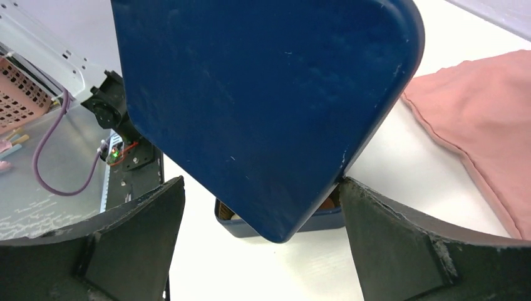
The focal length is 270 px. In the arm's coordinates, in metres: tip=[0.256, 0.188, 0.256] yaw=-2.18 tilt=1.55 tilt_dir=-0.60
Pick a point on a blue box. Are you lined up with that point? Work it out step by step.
Blue box: pixel (327, 219)
Where the gripper would land if lowered vertically: (278, 214)
Gap right in the image ~ 0.026 m
Gap up in the image ~ 0.066 m
Image right, in the arm's axes = (cos(yaw), sin(yaw)) = (cos(-2.18), sin(-2.18)) = (-0.572, -0.820)
Image up, in the arm's axes = (-sin(yaw), cos(yaw)) = (0.820, -0.572)
Move = gap right * image right + gap up * image up = 0.026 * (-0.572, -0.820) + 0.066 * (0.820, -0.572) = (0.039, -0.059) m
New position = tip + move = (0.256, 0.188) + (0.039, -0.059) = (0.295, 0.129) m
Distance to move = sqrt(0.039**2 + (-0.059)**2) = 0.071 m
Lined up (within 0.02 m)? 0.071 >= 0.02, so no
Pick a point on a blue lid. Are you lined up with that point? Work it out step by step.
Blue lid: pixel (266, 81)
Where the gripper would land if lowered vertically: (278, 214)
Gap right in the image ~ 0.014 m (measured parallel to the ground, though from here the point appears left of the landing spot)
Gap up in the image ~ 0.031 m
Image right, in the arm's axes = (cos(yaw), sin(yaw)) = (cos(-2.18), sin(-2.18)) = (-0.572, -0.820)
Image up, in the arm's axes = (-sin(yaw), cos(yaw)) = (0.820, -0.572)
Move = gap right * image right + gap up * image up = 0.014 * (-0.572, -0.820) + 0.031 * (0.820, -0.572) = (0.017, -0.029) m
New position = tip + move = (0.256, 0.188) + (0.017, -0.029) = (0.273, 0.159) m
Distance to move = sqrt(0.017**2 + (-0.029)**2) = 0.034 m
Lined up (within 0.02 m)? 0.034 >= 0.02, so no
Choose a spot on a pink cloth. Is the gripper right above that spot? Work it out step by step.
Pink cloth: pixel (469, 100)
Where the gripper would land if lowered vertically: (278, 214)
Gap right in the image ~ 0.259 m
Gap up in the image ~ 0.227 m
Image right, in the arm's axes = (cos(yaw), sin(yaw)) = (cos(-2.18), sin(-2.18)) = (-0.572, -0.820)
Image up, in the arm's axes = (-sin(yaw), cos(yaw)) = (0.820, -0.572)
Move = gap right * image right + gap up * image up = 0.259 * (-0.572, -0.820) + 0.227 * (0.820, -0.572) = (0.038, -0.342) m
New position = tip + move = (0.256, 0.188) + (0.038, -0.342) = (0.294, -0.154) m
Distance to move = sqrt(0.038**2 + (-0.342)**2) = 0.344 m
Lined up (within 0.02 m)? 0.344 >= 0.02, so no
